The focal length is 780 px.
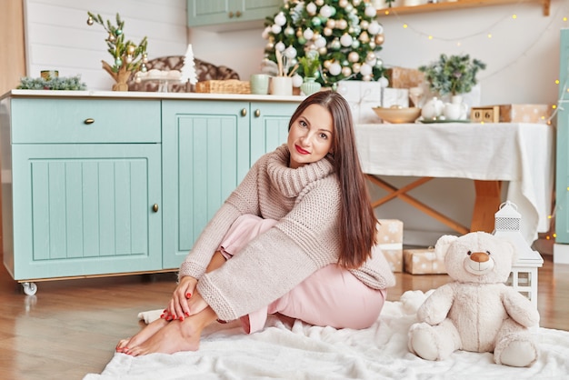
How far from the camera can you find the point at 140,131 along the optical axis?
314 cm

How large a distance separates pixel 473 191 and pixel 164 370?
9.10 ft

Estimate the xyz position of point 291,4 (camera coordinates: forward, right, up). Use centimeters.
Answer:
(428, 4, 102)

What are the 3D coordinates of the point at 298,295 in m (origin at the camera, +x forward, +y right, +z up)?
(2.30, 0.04, -0.31)

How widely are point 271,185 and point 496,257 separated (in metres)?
0.73

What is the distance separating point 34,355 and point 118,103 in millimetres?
1218

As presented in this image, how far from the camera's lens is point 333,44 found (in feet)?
13.5

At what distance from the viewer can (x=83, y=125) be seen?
3.04 meters

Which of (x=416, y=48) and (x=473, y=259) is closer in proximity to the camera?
(x=473, y=259)

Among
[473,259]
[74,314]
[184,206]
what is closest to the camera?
[473,259]

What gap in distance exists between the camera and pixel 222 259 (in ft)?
7.59

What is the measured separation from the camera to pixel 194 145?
3264 mm

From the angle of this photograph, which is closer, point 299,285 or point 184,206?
point 299,285

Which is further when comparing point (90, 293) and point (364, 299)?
point (90, 293)

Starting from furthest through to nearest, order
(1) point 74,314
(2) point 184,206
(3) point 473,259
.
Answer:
(2) point 184,206
(1) point 74,314
(3) point 473,259

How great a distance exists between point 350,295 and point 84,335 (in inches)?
32.7

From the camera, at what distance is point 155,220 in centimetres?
320

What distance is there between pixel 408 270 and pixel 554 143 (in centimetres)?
105

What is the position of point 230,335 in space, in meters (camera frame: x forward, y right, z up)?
(2.29, -0.16, -0.43)

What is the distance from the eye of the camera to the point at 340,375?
1917 mm

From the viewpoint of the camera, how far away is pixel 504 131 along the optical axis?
3553mm

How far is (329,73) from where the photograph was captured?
423cm

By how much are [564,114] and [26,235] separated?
2.52 meters
